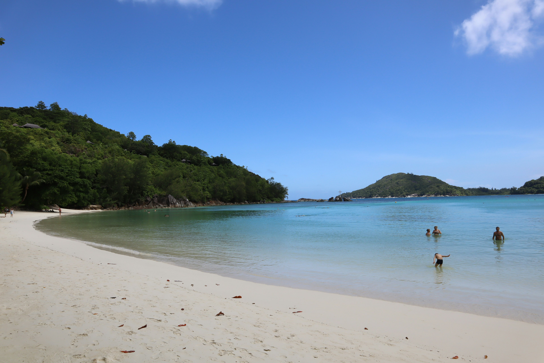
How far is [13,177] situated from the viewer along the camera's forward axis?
35.0 meters

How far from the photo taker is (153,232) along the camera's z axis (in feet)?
75.0

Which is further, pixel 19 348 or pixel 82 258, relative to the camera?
pixel 82 258

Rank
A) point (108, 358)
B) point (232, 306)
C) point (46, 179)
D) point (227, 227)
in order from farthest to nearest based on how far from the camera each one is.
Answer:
point (46, 179), point (227, 227), point (232, 306), point (108, 358)

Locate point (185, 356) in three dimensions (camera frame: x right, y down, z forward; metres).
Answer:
(-1.04, 2.11, 3.35)

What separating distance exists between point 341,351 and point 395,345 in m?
0.96

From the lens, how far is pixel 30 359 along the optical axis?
306cm

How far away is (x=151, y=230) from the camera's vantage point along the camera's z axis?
81.0 ft

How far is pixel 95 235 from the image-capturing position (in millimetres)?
20016

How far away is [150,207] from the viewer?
257ft

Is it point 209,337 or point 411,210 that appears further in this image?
point 411,210

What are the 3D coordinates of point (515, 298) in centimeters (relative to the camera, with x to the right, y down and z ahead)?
(596, 286, 682)

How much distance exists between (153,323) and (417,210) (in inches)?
2151

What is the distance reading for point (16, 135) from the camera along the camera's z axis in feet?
148

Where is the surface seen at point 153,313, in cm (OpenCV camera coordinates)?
(-209, 233, 492)

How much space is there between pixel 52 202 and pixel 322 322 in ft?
204

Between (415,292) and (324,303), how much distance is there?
2.81 meters

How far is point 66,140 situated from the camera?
77188mm

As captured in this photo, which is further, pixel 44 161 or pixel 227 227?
pixel 44 161

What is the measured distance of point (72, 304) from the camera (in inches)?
203

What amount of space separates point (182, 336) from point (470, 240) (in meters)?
18.5

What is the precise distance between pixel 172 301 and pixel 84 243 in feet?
40.9

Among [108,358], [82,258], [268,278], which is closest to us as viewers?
[108,358]
